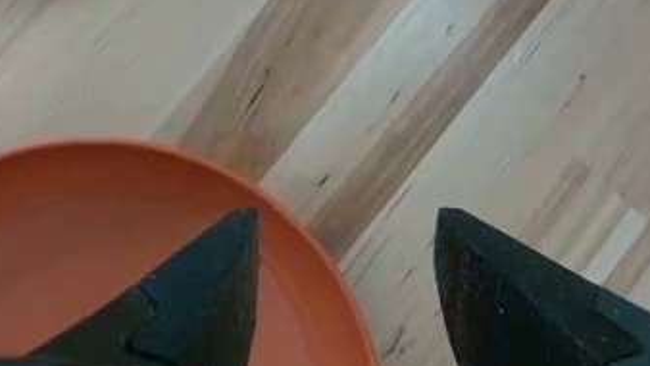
**distance camera the coral plate at pixel column 64, row 297
Use cm.**
23.7 cm.

**distance camera the surface at column 141, row 12
Use cm.**
24.0 cm.

**distance camera the surface at column 637, row 278
Use cm.**
26.1 cm.

**distance camera the surface at column 450, row 199
Use cm.**
25.3 cm.

**distance camera the surface at column 199, row 93
Use cm.**
24.3 cm.

**distance camera the surface at column 579, row 209
Use cm.**
25.8 cm.

**What is the direct line distance between the coral plate at pixel column 64, row 297 and the surface at column 106, row 18, in cm?**
10.9 cm.

**How far off is the surface at column 412, row 274 from whoever took this picture, in cm?**
25.2 cm.

